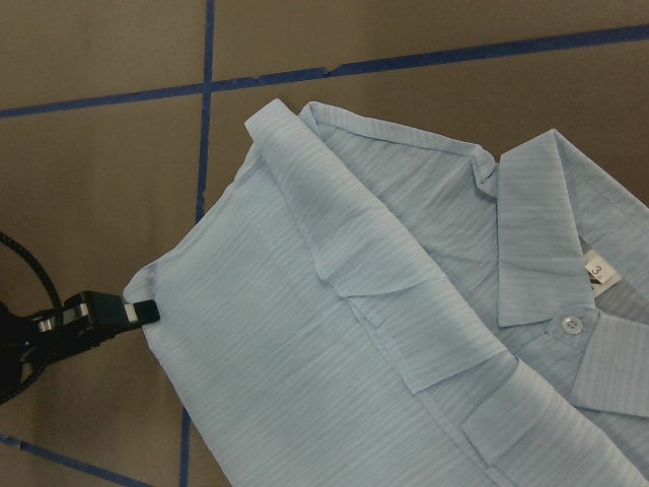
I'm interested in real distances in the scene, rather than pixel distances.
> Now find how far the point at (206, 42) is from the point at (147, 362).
Around 31.6 cm
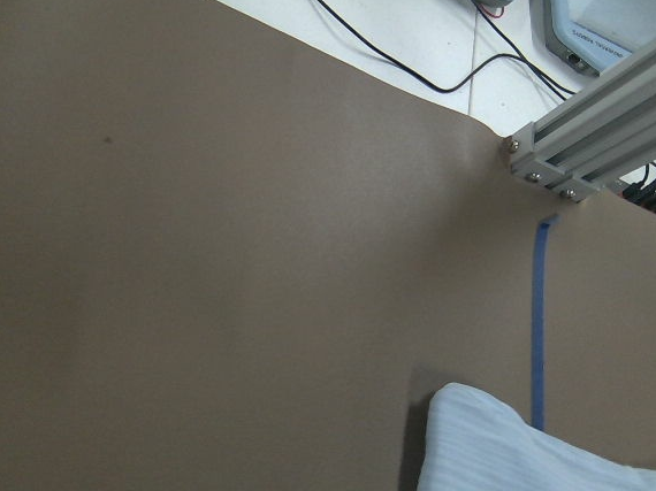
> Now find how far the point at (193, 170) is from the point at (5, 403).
Around 13.7 cm
